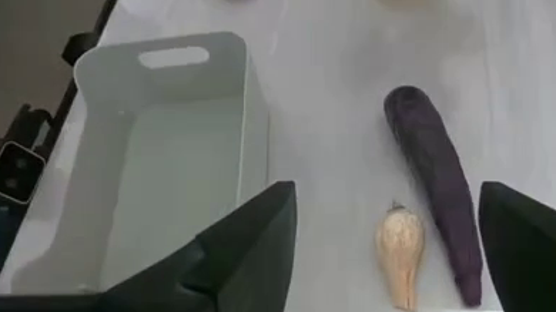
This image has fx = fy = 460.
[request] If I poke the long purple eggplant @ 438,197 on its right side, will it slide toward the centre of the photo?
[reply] Yes.
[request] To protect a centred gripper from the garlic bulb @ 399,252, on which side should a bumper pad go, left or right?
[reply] Right.
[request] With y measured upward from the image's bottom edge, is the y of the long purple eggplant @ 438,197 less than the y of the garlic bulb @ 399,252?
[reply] No.
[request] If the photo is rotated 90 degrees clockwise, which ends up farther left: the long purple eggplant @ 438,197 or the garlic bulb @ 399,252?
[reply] The garlic bulb.
